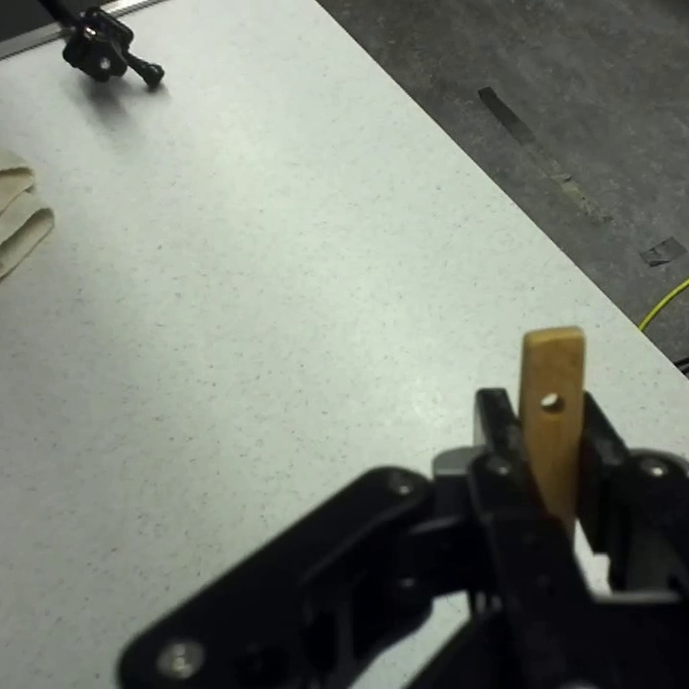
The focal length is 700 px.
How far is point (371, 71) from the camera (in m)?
0.54
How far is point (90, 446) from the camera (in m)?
0.39
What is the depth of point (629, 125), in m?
1.78
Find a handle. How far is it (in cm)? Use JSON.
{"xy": [553, 434], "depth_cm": 14.8}
